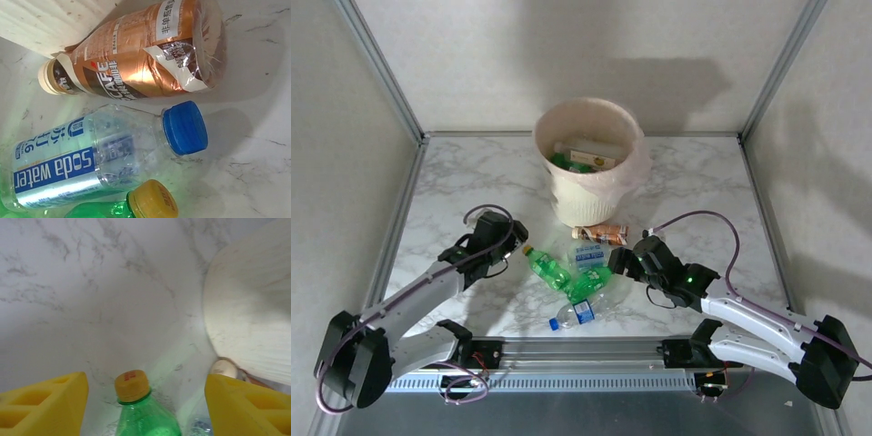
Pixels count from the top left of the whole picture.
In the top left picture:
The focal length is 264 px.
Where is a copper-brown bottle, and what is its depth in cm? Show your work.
Position in the image: (143, 47)
Edge pixels: (124, 15), (139, 97)
Span in pixels = sqrt((139 - 124)^2 + (97 - 15)^2) = 83 px
Real span: about 5.2 cm
Distance from the camera = focal length * real span / span in pixels = 264 * 5.2 / 83 = 16.5 cm
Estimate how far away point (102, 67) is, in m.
0.177
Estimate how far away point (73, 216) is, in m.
0.172
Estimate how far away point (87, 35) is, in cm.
21.2
